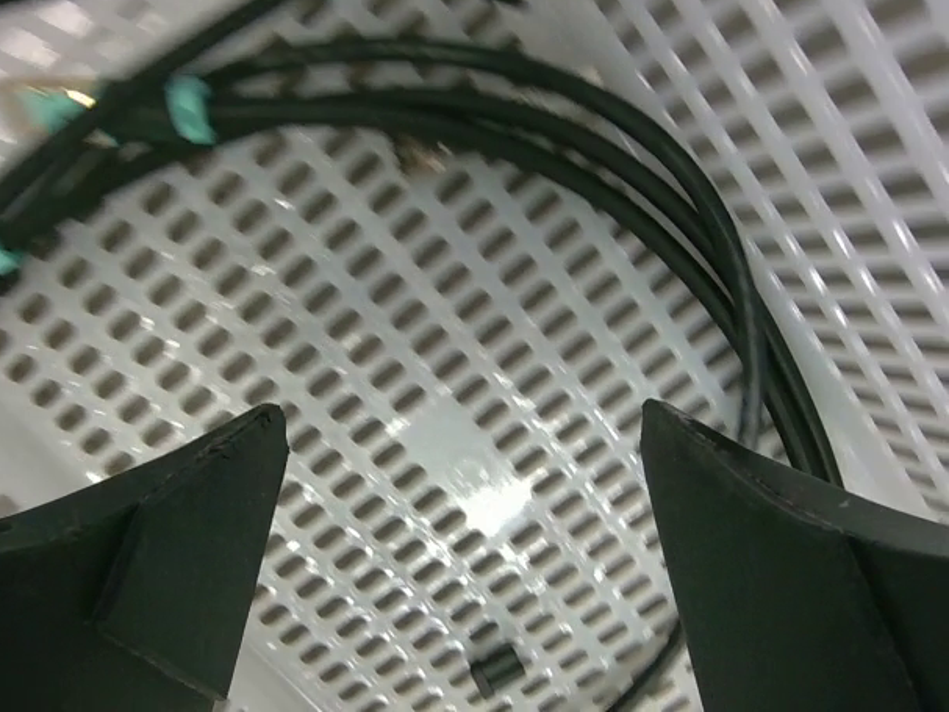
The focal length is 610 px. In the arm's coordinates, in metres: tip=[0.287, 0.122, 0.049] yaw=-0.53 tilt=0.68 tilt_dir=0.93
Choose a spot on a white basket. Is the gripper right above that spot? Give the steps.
White basket: pixel (465, 509)
Where the gripper would land: (452, 383)
Error right in the image: about 0.004 m
Error up in the image: about -0.040 m
Image right, in the arm's axes = (cos(yaw), sin(yaw)) = (cos(-0.53), sin(-0.53)) = (0.863, -0.506)
Image up, in the arm's axes = (-sin(yaw), cos(yaw)) = (0.506, 0.863)
Move = error right * image right + error up * image up = 0.004 * (0.863, -0.506) + (-0.040) * (0.506, 0.863) = (-0.017, -0.037) m
Target = tip + move = (0.287, 0.122) + (-0.017, -0.037) = (0.270, 0.085) m
Distance to move = sqrt((-0.017)^2 + (-0.037)^2) = 0.041 m
Lined up (within 0.02 m)? 0.041 >= 0.02, so no
